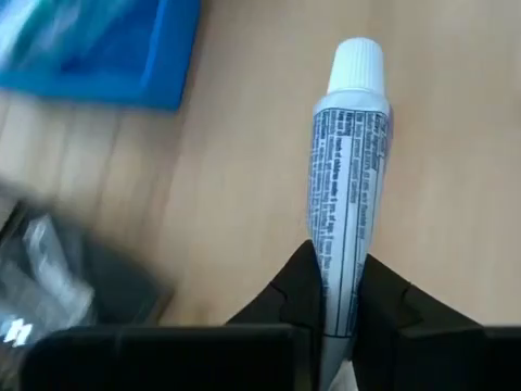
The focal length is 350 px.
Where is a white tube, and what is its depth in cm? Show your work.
Pixel: (352, 134)
Edges: (308, 211), (375, 216)
Span in pixels = √((375 - 308)² + (216 - 211)²) = 67 px
Actual span ≈ 1.6 cm
Depth = focal length · actual span / span in pixels = 350 · 1.6 / 67 = 8.4 cm
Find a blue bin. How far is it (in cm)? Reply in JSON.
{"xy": [161, 33], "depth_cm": 18.5}
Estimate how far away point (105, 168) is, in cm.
23.8
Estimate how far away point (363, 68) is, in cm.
9.5
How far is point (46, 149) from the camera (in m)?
0.248
